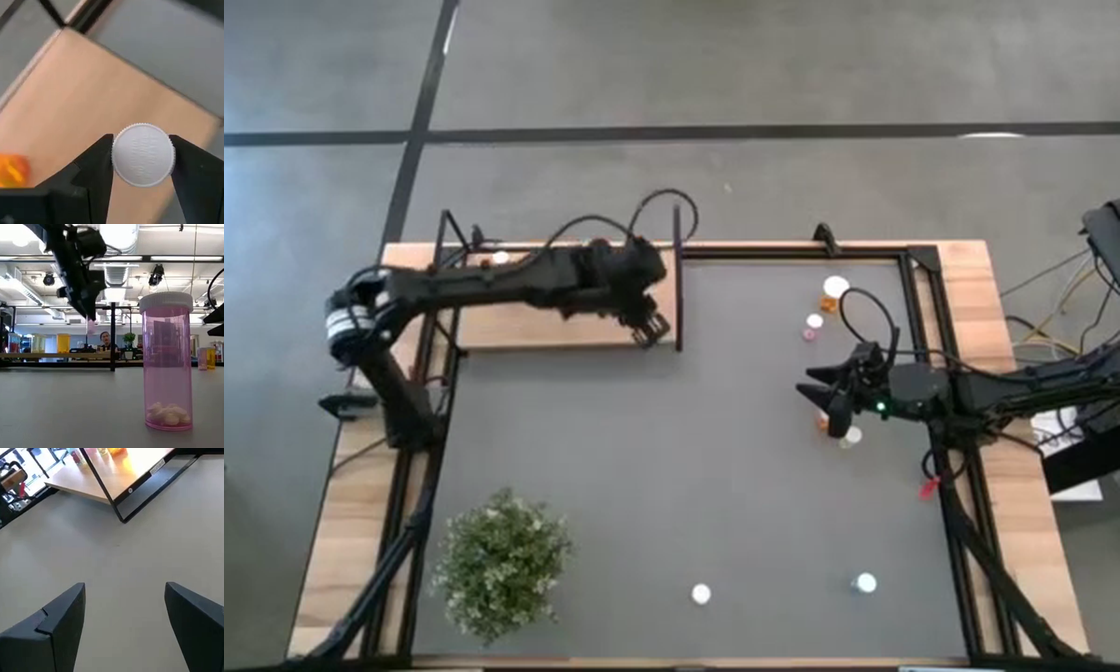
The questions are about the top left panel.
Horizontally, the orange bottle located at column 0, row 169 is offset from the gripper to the left.
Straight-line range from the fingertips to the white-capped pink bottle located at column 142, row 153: 1 inch.
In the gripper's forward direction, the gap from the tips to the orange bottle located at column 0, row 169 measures 2 inches.
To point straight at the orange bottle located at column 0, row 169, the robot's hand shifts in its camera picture down.
